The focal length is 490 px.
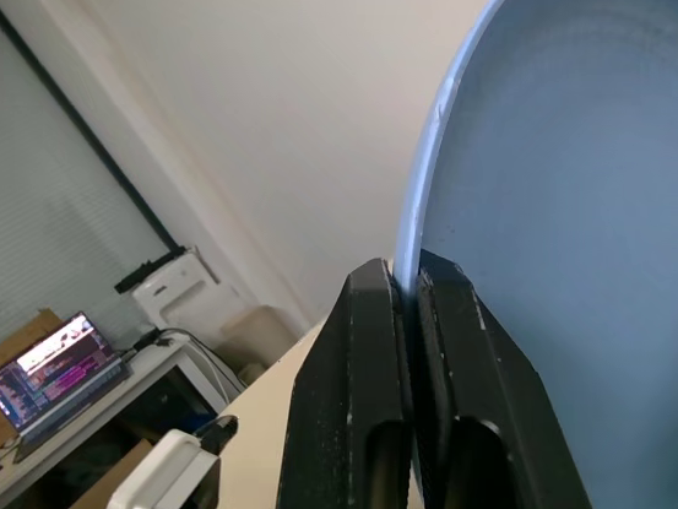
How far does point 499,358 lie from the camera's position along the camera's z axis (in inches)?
2.63

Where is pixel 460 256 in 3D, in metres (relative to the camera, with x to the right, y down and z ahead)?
(0.028, 0.001, 0.112)

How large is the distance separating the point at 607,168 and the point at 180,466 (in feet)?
0.656

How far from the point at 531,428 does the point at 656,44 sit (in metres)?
0.137

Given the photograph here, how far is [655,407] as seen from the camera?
14.6cm

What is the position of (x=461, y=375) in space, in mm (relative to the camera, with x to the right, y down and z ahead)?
(16, 16, 64)

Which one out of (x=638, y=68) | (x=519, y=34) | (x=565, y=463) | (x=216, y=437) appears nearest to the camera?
(x=565, y=463)

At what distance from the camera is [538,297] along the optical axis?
124 millimetres

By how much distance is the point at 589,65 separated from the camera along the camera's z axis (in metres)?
0.129

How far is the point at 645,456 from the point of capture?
0.143 m

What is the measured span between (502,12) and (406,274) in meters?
0.062

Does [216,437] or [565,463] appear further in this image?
[216,437]

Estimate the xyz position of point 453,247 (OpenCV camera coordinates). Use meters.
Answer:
(0.026, -0.002, 0.111)

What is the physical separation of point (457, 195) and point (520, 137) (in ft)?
0.084

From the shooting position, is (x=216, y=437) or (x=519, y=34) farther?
(x=216, y=437)

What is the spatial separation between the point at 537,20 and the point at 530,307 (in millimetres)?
70

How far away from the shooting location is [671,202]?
0.151 metres

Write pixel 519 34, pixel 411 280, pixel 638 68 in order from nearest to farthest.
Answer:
pixel 411 280, pixel 519 34, pixel 638 68

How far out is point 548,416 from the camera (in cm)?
6.2

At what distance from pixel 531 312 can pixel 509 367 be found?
0.063m

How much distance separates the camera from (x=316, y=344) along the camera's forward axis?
72 millimetres

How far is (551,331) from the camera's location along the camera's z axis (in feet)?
0.414

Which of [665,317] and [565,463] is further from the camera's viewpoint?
[665,317]
